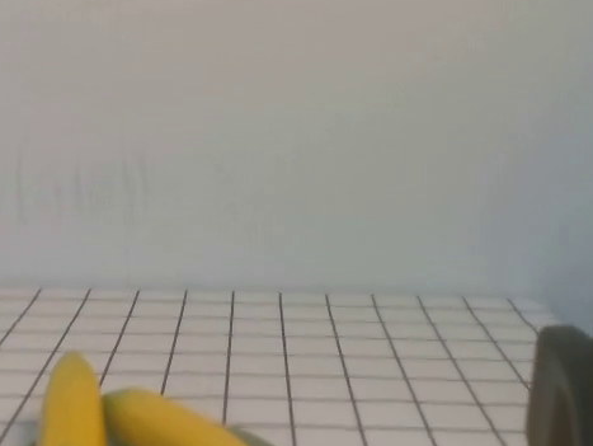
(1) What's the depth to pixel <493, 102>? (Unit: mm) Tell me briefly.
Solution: Roughly 762 millimetres.
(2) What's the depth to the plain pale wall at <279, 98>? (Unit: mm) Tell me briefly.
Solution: Roughly 747 millimetres.
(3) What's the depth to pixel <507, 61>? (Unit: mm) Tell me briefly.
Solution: Roughly 750 millimetres.
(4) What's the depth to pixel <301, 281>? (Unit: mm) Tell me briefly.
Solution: Roughly 821 millimetres.
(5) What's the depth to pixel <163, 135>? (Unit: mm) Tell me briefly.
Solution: Roughly 754 millimetres.
